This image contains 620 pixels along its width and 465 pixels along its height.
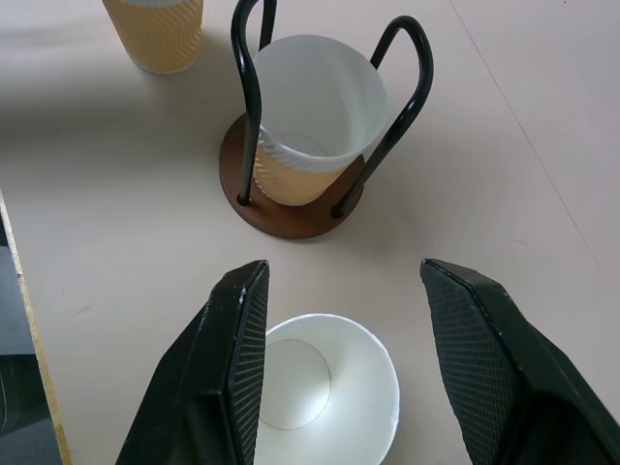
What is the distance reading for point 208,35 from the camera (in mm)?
294

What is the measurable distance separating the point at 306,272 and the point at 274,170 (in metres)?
0.082

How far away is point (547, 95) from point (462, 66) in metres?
0.092

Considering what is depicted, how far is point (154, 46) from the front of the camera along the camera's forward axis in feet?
0.823

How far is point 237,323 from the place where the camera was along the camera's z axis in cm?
7.0

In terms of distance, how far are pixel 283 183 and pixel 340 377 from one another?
0.123m

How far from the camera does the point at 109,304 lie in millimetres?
233

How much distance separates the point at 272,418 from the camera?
0.236 m

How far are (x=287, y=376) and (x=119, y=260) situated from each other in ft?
0.425

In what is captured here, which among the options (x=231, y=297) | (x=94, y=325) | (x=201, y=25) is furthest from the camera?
(x=201, y=25)

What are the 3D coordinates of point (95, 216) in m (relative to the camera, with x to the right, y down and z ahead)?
(-0.134, -0.010, 0.243)

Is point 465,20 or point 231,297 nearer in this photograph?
point 231,297

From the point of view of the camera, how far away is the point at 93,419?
0.216 metres

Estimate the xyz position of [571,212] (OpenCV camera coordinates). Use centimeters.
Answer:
(23.2, -1.7, 33.0)

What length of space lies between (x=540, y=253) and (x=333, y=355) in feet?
0.658

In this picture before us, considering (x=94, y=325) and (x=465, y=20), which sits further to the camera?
(x=465, y=20)

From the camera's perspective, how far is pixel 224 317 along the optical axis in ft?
0.234

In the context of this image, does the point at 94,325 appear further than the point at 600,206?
No

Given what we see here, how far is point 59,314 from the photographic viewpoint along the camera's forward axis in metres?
0.226

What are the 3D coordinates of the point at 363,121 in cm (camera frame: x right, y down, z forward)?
(3.4, -6.5, 22.3)

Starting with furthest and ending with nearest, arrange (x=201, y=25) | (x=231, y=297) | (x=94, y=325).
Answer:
(x=201, y=25) > (x=94, y=325) > (x=231, y=297)

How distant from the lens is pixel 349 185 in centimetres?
28.0

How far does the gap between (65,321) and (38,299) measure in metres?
0.021
